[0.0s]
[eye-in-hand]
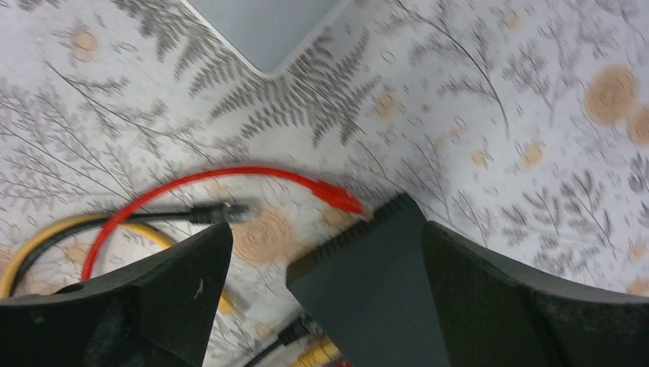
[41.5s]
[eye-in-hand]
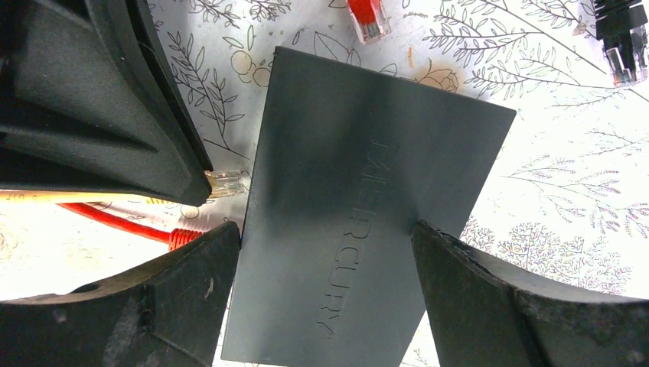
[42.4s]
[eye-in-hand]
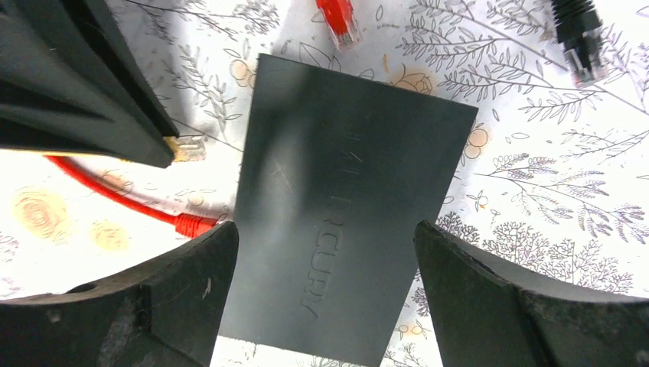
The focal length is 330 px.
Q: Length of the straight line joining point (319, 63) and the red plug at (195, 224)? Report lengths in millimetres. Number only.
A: 109
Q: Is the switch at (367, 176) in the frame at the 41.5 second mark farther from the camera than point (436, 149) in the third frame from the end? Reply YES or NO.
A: NO
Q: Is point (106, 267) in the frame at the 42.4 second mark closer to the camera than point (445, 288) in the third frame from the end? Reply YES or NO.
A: NO
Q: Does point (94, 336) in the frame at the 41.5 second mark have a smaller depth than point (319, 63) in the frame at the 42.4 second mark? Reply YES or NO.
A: YES
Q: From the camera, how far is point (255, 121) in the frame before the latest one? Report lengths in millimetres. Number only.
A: 151
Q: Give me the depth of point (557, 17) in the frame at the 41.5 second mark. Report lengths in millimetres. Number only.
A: 144
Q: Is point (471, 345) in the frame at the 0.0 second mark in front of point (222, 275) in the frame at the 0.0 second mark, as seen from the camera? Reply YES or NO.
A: YES
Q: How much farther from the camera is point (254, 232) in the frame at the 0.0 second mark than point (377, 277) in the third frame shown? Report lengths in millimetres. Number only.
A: 51
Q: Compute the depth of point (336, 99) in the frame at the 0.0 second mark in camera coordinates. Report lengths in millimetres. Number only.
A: 209
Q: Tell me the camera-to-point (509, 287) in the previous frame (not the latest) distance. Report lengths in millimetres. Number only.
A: 74
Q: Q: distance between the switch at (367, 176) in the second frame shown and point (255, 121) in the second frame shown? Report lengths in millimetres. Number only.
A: 57
